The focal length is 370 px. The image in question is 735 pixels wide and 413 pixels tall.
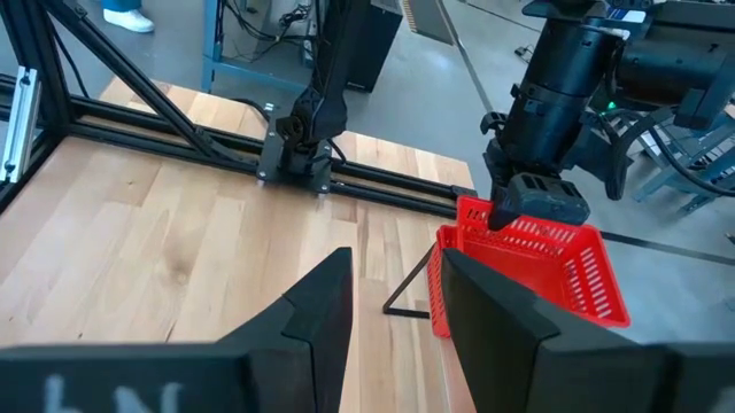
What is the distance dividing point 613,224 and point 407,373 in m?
2.75

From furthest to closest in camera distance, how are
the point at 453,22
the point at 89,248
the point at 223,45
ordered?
the point at 453,22, the point at 223,45, the point at 89,248

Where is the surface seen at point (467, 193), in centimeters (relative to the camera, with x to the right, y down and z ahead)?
(22.0, -2.6, 78.4)

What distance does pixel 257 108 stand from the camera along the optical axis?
2.468ft

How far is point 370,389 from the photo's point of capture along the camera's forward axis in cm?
48.0

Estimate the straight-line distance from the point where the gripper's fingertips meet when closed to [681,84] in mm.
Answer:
272

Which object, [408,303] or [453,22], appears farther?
[453,22]

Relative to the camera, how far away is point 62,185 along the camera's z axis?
20.20 inches

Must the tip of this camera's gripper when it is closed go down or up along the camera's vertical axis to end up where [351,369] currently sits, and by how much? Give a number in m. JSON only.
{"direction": "down", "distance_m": 0.201}

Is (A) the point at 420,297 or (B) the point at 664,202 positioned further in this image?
(B) the point at 664,202

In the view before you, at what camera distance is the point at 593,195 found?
2.81 metres

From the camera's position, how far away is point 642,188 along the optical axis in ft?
10.10

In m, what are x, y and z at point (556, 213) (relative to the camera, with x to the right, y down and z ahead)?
(0.147, 0.007, 0.280)

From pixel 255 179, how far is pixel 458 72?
3.08 m

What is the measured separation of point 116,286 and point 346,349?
1.576ft

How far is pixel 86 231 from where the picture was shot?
1.586ft

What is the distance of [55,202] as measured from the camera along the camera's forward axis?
495 millimetres

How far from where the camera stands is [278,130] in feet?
1.94

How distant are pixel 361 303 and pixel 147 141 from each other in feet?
1.42

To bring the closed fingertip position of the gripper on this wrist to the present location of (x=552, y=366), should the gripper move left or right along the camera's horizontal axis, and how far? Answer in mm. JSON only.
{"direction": "right", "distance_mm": 19}

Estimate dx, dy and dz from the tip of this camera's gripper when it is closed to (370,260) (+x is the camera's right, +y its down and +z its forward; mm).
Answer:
(-2, 74, 502)

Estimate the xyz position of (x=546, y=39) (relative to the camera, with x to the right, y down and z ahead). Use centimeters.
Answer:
(14.9, -13.7, 29.9)

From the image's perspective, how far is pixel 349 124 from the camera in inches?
88.90

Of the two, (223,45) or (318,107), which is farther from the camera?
(223,45)

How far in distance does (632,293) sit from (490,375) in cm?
270.2

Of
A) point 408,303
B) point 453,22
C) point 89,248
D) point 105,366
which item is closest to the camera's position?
point 105,366

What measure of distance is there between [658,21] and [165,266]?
0.57 meters
